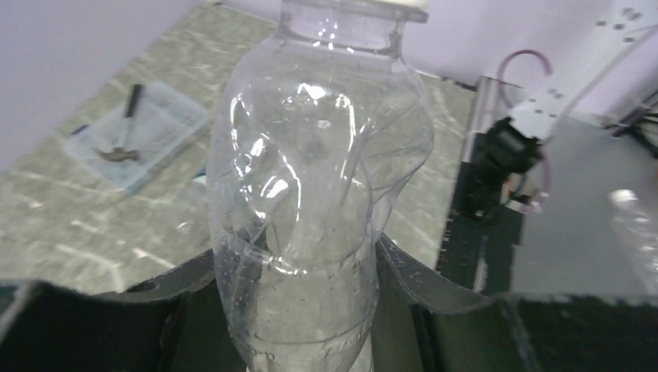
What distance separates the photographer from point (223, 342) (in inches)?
3.65

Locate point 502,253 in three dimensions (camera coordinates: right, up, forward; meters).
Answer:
(0.284, -0.107, 0.543)

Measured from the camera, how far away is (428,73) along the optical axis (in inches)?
31.28

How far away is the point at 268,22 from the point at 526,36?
0.576 meters

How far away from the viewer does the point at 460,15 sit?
0.695m

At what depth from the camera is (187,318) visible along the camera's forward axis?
67 mm

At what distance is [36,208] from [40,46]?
26.1 centimetres

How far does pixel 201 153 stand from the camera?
0.598 meters

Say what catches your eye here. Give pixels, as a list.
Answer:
- bottle (318, 178)

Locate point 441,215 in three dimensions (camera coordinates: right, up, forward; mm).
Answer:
(196, -48, 575)

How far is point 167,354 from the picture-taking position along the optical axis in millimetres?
61

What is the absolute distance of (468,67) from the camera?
78.0 centimetres

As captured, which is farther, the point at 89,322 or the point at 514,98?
the point at 514,98

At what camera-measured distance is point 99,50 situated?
630 mm

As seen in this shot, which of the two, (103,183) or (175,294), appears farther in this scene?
(103,183)

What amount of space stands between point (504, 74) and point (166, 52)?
76.0 cm

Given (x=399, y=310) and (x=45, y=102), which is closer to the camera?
(x=399, y=310)

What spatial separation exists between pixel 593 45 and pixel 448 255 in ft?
1.099
